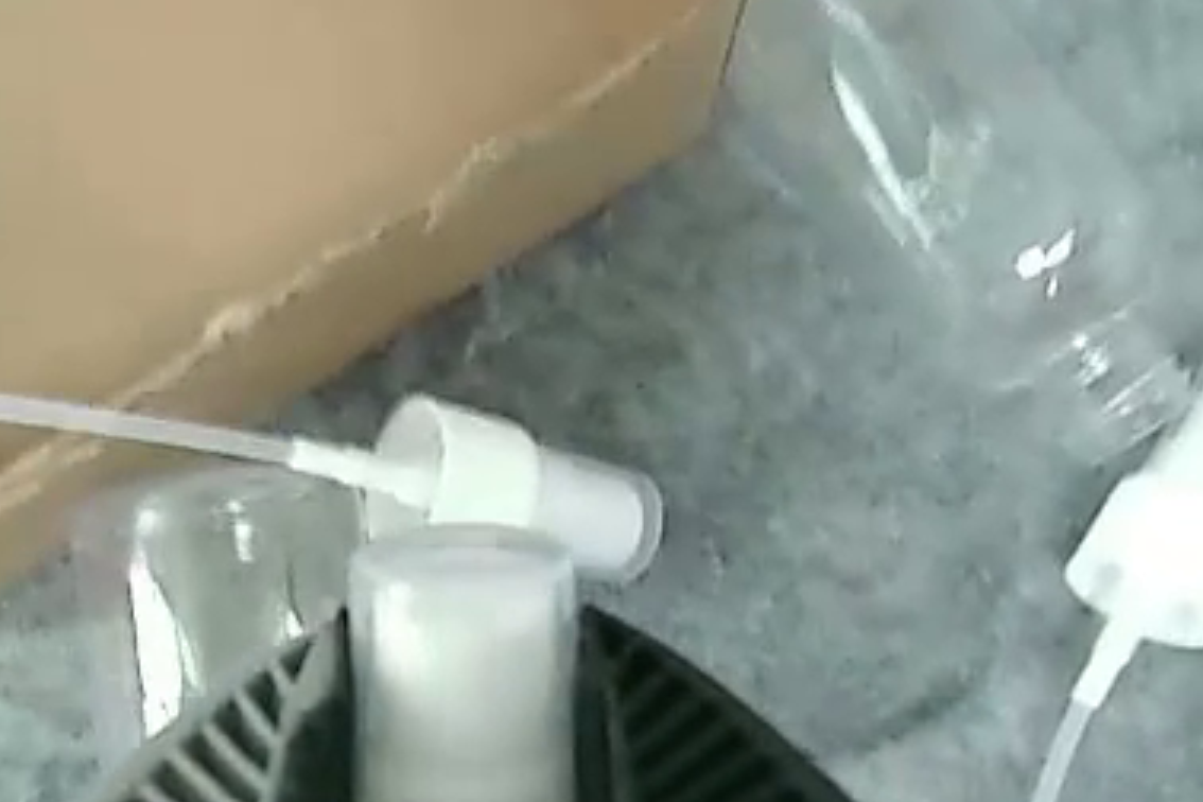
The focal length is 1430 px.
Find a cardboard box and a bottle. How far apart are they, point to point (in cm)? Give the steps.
Cardboard box: at (176, 55), depth ~ 24.5 cm
Bottle: at (899, 103), depth ~ 24.0 cm
Gap across the image ~ 12.3 cm
Depth gap = 24.5 - 24.0 = 0.5 cm
Distance = sqrt(gap across the image**2 + depth gap**2) = sqrt(12.3**2 + 0.5**2) = 12.3 cm
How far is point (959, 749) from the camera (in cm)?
21.8
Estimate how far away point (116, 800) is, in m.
0.104
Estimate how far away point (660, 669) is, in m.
0.122
